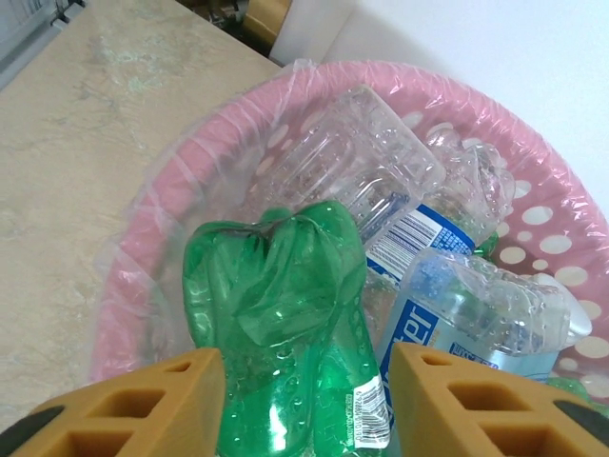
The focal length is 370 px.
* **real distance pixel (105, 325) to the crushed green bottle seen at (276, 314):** 51 millimeters.
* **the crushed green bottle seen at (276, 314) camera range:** 106 millimeters.
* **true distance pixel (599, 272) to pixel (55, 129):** 454 millimeters.
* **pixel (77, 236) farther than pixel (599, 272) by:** 127 millimeters.
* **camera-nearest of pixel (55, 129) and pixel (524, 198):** Pixel (524, 198).
